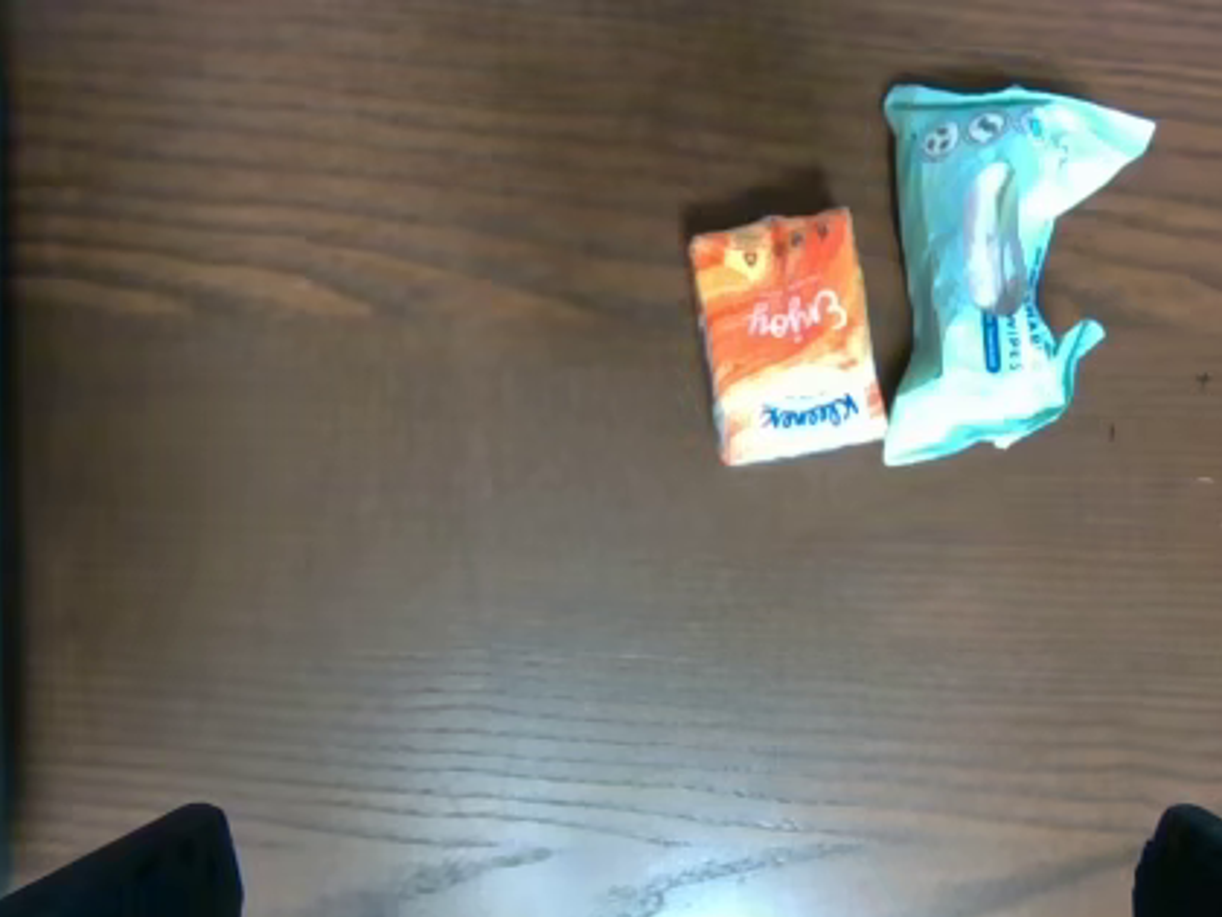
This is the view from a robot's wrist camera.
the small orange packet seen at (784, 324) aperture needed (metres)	0.049
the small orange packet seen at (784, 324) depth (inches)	11.5
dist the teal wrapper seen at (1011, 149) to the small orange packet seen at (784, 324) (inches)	3.4
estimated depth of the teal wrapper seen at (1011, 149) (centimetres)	28.4
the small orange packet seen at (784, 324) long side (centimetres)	7.5
